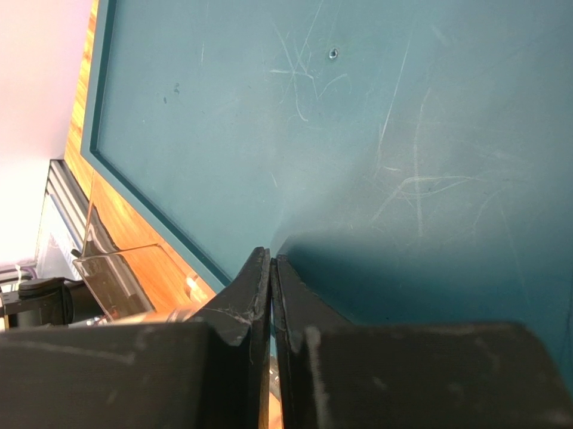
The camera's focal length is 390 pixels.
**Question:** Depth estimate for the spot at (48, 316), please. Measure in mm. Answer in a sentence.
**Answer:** The estimated depth of the spot at (48, 316) from the camera is 515 millimeters.

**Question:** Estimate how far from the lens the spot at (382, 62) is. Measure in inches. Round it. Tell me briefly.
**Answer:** The spot at (382, 62) sits 5 inches from the camera.

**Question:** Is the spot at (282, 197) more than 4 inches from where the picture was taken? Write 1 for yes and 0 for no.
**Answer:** 1

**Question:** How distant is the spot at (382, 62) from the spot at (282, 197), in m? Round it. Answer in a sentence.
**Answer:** The direct distance between the spot at (282, 197) and the spot at (382, 62) works out to 0.06 meters.

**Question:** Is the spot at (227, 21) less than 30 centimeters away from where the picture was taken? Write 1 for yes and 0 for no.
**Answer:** 1

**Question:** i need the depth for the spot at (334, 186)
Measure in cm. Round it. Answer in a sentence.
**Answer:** From the viewpoint of this photo, the spot at (334, 186) is 13 centimeters away.

